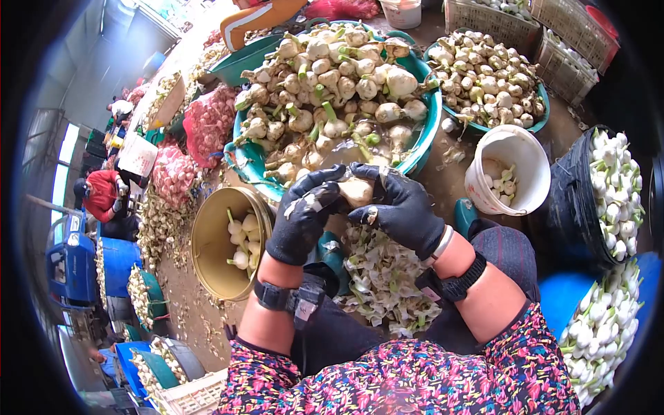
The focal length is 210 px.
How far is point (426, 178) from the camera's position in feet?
2.387

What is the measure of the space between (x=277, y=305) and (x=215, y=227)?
1.517 ft

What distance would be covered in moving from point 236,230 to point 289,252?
47.9 centimetres

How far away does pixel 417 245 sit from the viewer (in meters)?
0.236

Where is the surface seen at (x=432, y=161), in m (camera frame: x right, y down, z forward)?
(0.329, -0.163, 0.724)

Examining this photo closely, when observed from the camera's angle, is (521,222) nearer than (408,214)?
No

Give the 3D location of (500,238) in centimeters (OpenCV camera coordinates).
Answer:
(24.6, 5.0, 26.4)

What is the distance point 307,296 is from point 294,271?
0.042 m

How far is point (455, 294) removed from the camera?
0.221 metres

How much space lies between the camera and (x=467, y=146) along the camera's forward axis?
71.5 centimetres

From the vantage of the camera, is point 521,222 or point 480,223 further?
point 521,222

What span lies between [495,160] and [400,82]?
532mm

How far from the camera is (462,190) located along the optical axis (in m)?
0.688

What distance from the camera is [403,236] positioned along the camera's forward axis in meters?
0.238

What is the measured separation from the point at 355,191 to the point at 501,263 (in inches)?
9.33

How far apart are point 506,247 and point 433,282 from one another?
126 millimetres

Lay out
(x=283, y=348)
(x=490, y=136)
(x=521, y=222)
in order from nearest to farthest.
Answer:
(x=283, y=348) < (x=490, y=136) < (x=521, y=222)

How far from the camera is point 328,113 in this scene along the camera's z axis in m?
0.464

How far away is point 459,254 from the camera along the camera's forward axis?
21.6cm

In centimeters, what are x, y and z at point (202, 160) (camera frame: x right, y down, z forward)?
(-82.4, -26.5, 102.5)

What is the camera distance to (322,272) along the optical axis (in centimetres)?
56.7

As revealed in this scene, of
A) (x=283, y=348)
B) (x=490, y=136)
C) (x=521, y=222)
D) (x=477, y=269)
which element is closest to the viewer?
(x=477, y=269)

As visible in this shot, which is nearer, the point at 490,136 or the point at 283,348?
the point at 283,348
